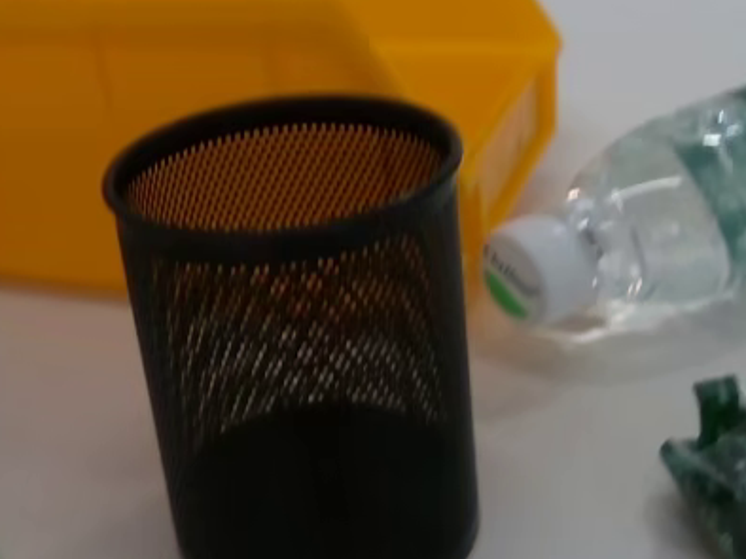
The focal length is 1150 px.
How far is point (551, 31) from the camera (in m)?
0.439
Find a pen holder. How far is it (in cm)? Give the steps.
Position in the image: (298, 355)
Endpoints: (148, 388), (465, 322)
Span in the image = sqrt((465 - 148)^2 + (388 - 322)^2) = 324 px
True span: about 7.6 cm
Distance from the camera = focal length * true span / span in the image = 1150 * 7.6 / 324 = 27.0 cm
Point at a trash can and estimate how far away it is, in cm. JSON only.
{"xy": [324, 487], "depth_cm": 26.2}
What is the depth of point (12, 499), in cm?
33.0
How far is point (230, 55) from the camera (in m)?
0.354
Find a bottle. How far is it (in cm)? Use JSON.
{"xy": [684, 215], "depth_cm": 34.4}
